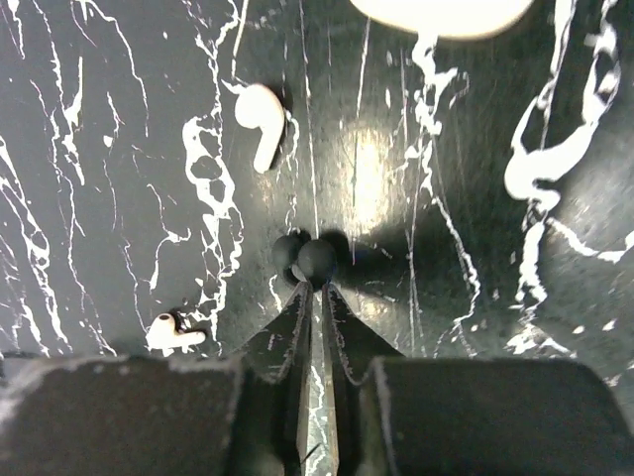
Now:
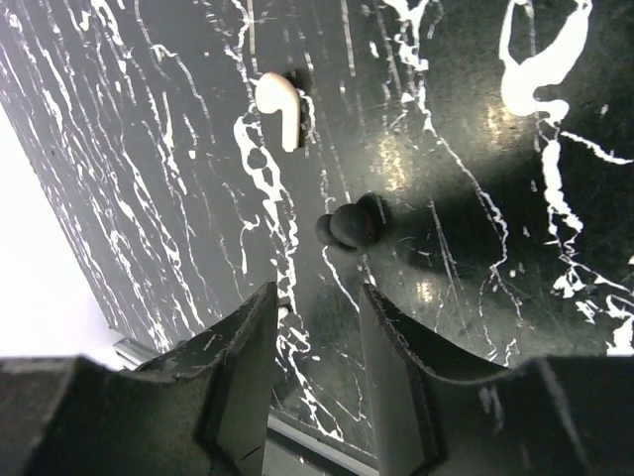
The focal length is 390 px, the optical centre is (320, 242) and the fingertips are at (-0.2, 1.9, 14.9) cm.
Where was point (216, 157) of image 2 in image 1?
[145, 153]
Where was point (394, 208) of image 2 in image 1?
[369, 252]
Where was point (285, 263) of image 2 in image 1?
[216, 285]
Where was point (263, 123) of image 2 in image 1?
[226, 132]
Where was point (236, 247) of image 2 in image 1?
[147, 258]
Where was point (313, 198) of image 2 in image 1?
[272, 225]
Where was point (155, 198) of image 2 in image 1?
[25, 179]
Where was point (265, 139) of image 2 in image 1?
[225, 150]
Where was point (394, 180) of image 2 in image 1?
[376, 226]
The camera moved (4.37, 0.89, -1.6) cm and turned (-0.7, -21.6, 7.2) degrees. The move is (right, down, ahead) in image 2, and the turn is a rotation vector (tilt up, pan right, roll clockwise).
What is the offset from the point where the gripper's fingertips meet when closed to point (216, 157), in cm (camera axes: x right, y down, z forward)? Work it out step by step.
Match in image 1: (145, 153)
Lens distortion: small
Corrected for the turn = (145, 153) rotated by (0.7, 21.6, -7.2) degrees = (293, 168)
Shift in x = 293 - 216 = 77 px
Pixels from centre = 293 - 320 = -27 px
Depth = (focal length * move right - pixels from centre * move ahead) / shift = (390 * 4.37 - (-27) * (-1.6)) / 77 = (1704.3 - 43.2) / 77 = 1661.1 / 77 = 21.6 cm
Right of the camera = (x - centre x) * depth / focal length = (216 - 320) * 21.6 / 390 = -5.8 cm
Down from the camera = (y - centre y) * depth / focal length = (157 - 242) * 21.6 / 390 = -4.7 cm
Offset = (right, down, depth) - fingertips = (-5.8, -4.7, 21.6) - (-0.2, 1.9, 14.9) = (-5.6, -6.6, 6.7) cm
Is that point where the fingertips would close? no
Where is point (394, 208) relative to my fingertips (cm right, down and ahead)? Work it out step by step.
Match in image 1: (369, 252)
Lens distortion: small
Corrected for the turn = (369, 252) rotated by (0.7, 21.6, -7.2) degrees = (534, 231)
Shift in x = 534 - 394 = 140 px
Pixels from centre = 534 - 320 = 214 px
Depth = (focal length * move right - pixels from centre * move ahead) / shift = (390 * 4.37 - 214 * (-1.6)) / 140 = (1704.3 - (-342.4)) / 140 = 2046.7 / 140 = 14.6 cm
Right of the camera = (x - centre x) * depth / focal length = (394 - 320) * 14.6 / 390 = 2.8 cm
Down from the camera = (y - centre y) * depth / focal length = (208 - 242) * 14.6 / 390 = -1.3 cm
Offset = (right, down, depth) - fingertips = (2.8, -1.3, 14.6) - (-0.2, 1.9, 14.9) = (3.0, -3.2, -0.3) cm
Is that point where the fingertips would close? no
